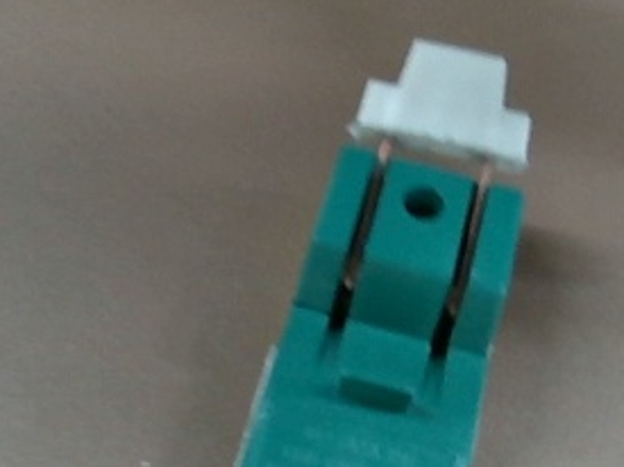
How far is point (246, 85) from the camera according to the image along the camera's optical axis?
26.6cm

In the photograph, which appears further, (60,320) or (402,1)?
(402,1)

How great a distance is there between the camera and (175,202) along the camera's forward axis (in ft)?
0.786

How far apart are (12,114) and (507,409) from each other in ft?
0.521

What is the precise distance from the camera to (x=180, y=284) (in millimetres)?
225

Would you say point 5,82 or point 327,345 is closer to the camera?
point 327,345

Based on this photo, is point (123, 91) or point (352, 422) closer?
point (352, 422)

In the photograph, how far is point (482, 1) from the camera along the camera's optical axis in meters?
0.296

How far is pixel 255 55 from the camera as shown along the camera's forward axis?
0.273m

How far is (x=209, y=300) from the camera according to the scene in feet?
0.733

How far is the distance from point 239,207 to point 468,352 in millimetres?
83

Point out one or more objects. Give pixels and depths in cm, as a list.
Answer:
- switch [373,461]: 17.0 cm

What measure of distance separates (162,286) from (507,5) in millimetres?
154

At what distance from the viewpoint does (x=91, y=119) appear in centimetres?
25.4

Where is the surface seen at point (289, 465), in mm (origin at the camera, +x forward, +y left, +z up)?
(169, 4, -45)

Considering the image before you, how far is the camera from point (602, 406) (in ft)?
0.703

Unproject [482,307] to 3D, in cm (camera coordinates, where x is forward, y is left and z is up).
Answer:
(17.8, -3.5, -1.5)

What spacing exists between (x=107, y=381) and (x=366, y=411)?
0.068 meters
